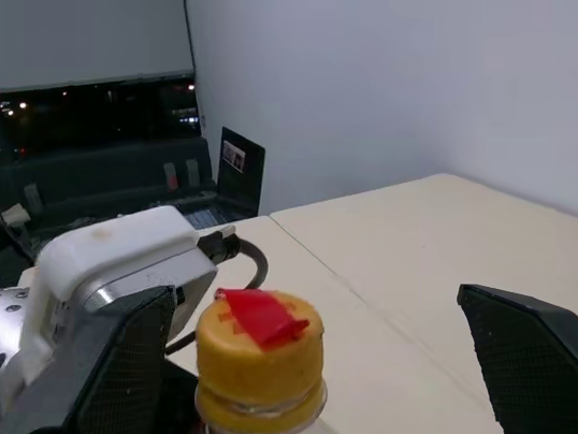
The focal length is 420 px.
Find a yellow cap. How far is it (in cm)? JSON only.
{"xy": [243, 376], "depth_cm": 8.5}
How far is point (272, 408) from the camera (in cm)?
8.8
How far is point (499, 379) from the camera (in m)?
0.086
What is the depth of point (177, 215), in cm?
13.4
